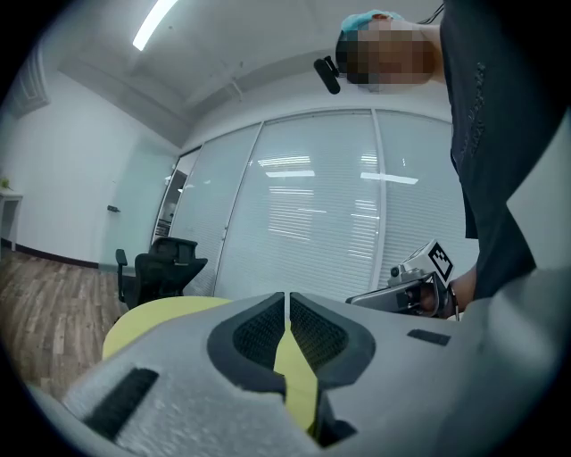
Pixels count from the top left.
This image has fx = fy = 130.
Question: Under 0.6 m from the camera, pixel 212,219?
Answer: no

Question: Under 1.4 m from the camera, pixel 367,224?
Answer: yes

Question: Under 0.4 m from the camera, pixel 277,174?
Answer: no

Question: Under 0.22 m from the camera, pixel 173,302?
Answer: no

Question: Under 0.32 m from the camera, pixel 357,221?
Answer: no

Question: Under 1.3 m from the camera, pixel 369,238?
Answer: yes

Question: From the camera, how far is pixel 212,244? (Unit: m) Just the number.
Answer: 1.112

